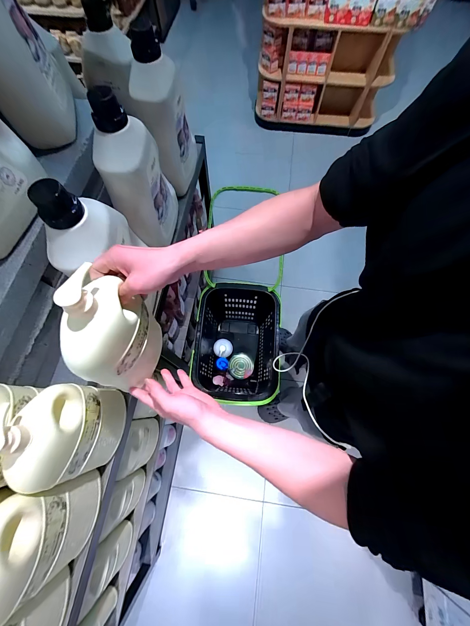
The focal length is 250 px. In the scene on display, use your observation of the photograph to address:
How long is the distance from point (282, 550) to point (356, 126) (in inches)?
123.00

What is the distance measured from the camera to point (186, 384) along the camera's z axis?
483 millimetres

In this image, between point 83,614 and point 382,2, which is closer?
point 83,614

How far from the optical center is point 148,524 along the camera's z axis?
104.0cm

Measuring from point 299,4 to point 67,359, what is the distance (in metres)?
2.440

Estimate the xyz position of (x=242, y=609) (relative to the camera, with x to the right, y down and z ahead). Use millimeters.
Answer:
(34, 1424, 1189)

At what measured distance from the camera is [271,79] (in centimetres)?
190.7

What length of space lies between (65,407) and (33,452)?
0.251 feet

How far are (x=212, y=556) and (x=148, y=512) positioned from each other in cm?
49.4

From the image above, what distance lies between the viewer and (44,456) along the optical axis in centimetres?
34.8

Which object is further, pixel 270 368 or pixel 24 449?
pixel 270 368

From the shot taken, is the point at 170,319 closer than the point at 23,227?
No

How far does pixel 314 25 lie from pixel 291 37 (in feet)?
0.510

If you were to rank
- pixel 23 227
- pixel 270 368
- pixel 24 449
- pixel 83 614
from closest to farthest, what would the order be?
1. pixel 24 449
2. pixel 23 227
3. pixel 83 614
4. pixel 270 368

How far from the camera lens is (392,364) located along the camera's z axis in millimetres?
270

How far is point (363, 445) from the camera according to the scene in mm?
314

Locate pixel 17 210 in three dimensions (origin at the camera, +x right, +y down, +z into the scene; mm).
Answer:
(-374, -176, 426)

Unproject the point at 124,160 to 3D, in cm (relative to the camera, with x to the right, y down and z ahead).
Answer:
(-21.6, -30.0, 48.6)

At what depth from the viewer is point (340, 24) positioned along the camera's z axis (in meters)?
1.579

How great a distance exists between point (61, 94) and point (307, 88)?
2131mm

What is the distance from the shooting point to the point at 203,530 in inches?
50.57

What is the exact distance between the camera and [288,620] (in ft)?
4.024

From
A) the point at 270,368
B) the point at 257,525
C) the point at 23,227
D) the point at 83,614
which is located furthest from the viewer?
the point at 257,525
